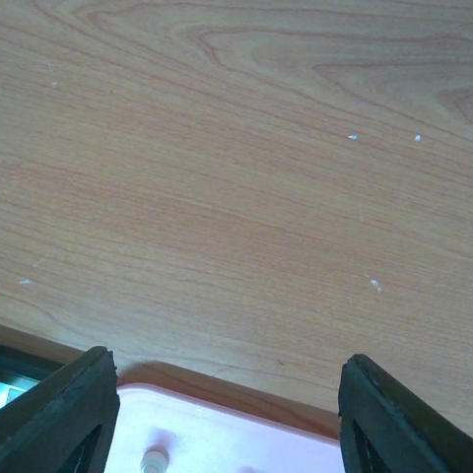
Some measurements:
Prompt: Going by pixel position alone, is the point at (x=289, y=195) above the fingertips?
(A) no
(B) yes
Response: B

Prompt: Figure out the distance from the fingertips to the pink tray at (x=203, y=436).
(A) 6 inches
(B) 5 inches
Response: A

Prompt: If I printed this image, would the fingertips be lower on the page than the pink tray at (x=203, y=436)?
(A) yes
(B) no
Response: B

